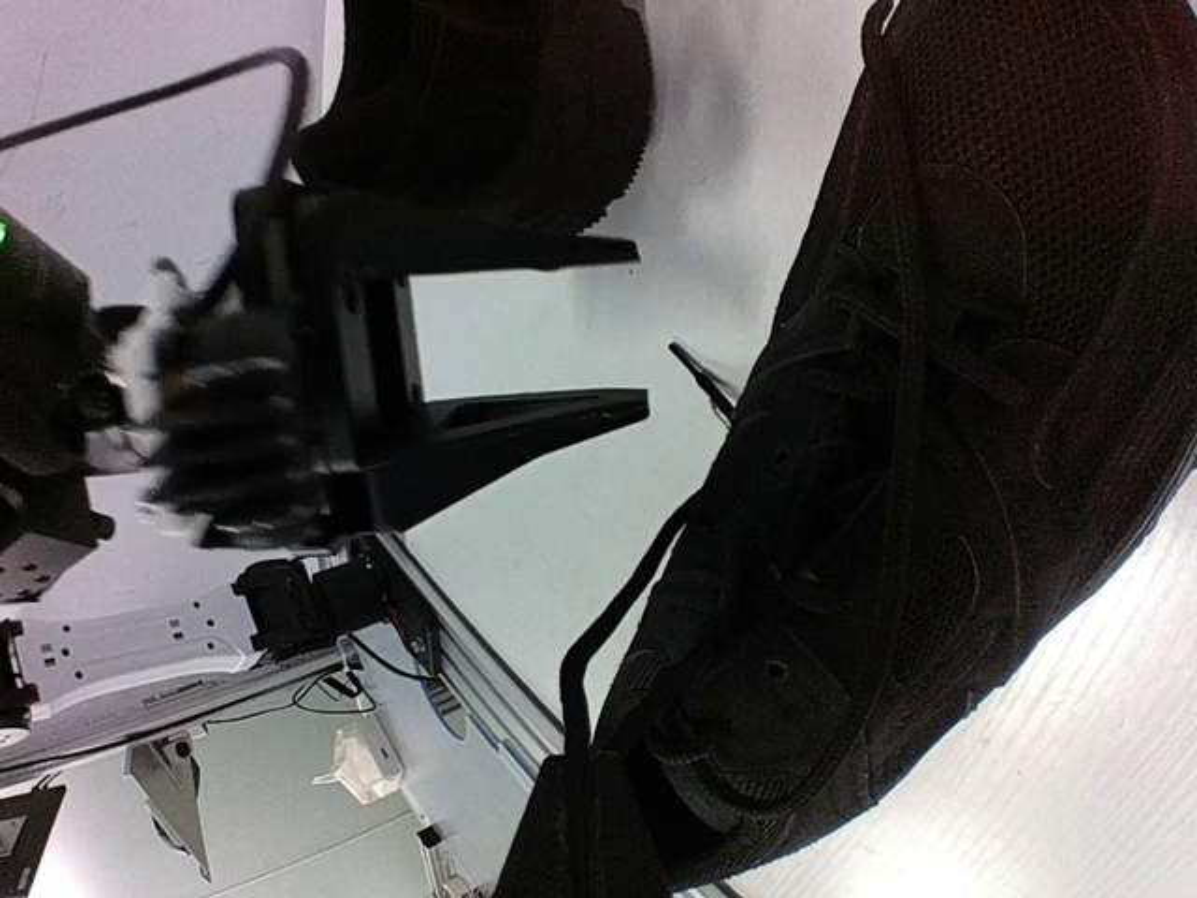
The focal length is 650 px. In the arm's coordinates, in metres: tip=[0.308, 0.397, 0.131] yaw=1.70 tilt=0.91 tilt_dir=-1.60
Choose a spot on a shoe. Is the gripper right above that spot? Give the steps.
Shoe: pixel (505, 113)
Where the gripper would land: (714, 700)
Error right in the image ≈ -0.128 m
Error up in the image ≈ 0.119 m
Image right, in the arm's axes = (cos(yaw), sin(yaw)) = (cos(1.70), sin(1.70)) = (-0.129, 0.992)
Image up, in the arm's axes = (-sin(yaw), cos(yaw)) = (-0.992, -0.129)
Move = error right · image right + error up · image up = -0.128 · (-0.129, 0.992) + 0.119 · (-0.992, -0.129) = (-0.102, -0.142) m
Goal = tip + move = (0.308, 0.397) + (-0.102, -0.142) = (0.206, 0.255) m
Distance to move = √((-0.102)² + (-0.142)²) = 0.175 m
Lined up (within 0.02 m)? 0.175 ≥ 0.02, so no
